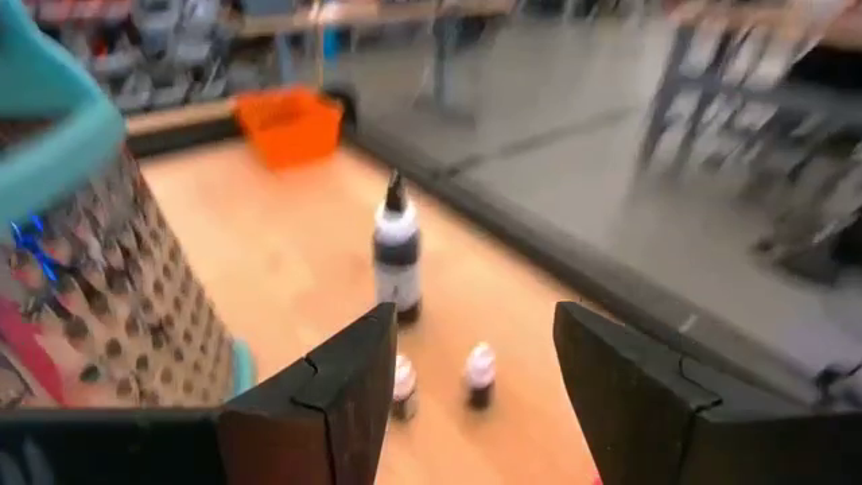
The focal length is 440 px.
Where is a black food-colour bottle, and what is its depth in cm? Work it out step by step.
Location: (396, 224)
Edges: (373, 248), (418, 247)
Apparent span = √((418 − 373)² + (248 − 247)²) = 45 px
Actual span ≈ 3.1 cm
Distance from the camera = focal length × actual span ÷ apparent span = 440 × 3.1 ÷ 45 = 30.3 cm
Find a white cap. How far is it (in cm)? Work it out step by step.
Location: (480, 361)
Edges: (480, 342), (480, 387)
Apparent span = 387 − 342 = 45 px
Actual span ≈ 2.8 cm
Distance from the camera = focal length × actual span ÷ apparent span = 440 × 2.8 ÷ 45 = 27.4 cm
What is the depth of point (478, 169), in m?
2.538
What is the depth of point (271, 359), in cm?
31.1
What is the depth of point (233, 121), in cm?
64.2
